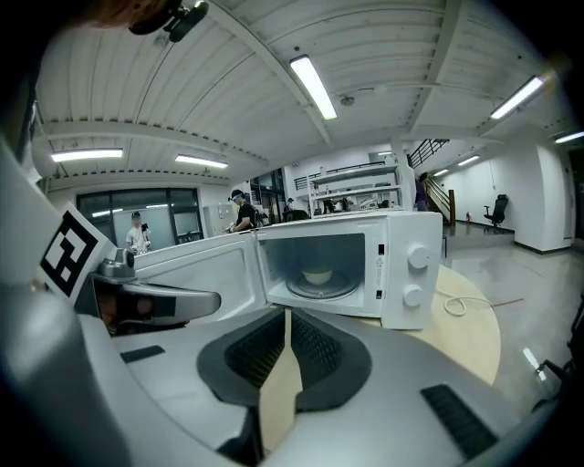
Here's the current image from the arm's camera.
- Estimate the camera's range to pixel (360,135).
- Its depth is about 2.60 m.
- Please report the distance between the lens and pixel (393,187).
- 2.40 m from the camera.
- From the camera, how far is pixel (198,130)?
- Roughly 1.88 m from the viewpoint.
